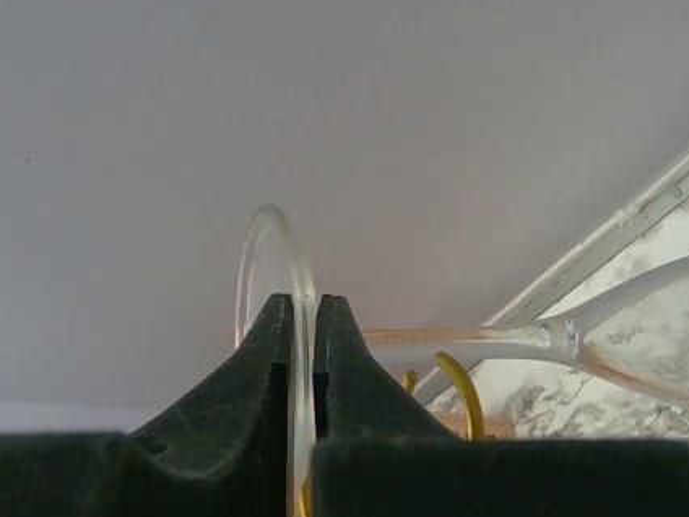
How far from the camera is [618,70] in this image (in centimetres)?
49.0

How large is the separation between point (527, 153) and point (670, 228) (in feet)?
0.430

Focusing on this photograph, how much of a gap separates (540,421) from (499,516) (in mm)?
704

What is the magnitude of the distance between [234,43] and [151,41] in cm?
5.3

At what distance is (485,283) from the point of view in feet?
2.463

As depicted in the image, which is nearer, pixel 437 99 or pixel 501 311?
pixel 437 99

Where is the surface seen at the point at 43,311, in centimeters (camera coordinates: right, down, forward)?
(-32.4, 5.6, 75.8)

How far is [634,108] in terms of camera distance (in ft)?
1.718

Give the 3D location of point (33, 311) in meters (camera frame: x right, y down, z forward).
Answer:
(-0.334, 0.056, 0.756)

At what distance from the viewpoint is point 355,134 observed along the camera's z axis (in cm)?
53.5

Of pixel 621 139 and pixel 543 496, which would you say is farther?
pixel 621 139

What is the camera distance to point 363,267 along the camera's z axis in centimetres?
70.8

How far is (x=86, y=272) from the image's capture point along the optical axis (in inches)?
27.14

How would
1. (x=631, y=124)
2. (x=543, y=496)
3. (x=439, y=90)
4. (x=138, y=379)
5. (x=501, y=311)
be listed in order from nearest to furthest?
(x=543, y=496) < (x=439, y=90) < (x=631, y=124) < (x=501, y=311) < (x=138, y=379)

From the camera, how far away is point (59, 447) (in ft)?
0.113

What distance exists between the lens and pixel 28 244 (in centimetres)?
64.1

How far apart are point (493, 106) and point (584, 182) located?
13.6 centimetres

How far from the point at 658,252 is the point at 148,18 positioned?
0.433 m

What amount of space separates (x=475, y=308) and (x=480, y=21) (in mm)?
408

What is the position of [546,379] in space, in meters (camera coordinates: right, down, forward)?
(0.198, 0.118, 0.698)

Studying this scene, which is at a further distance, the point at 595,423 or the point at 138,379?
the point at 138,379

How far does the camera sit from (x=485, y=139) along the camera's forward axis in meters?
0.548

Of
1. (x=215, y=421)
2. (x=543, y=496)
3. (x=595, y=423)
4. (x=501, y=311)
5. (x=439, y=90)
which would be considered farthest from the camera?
(x=501, y=311)
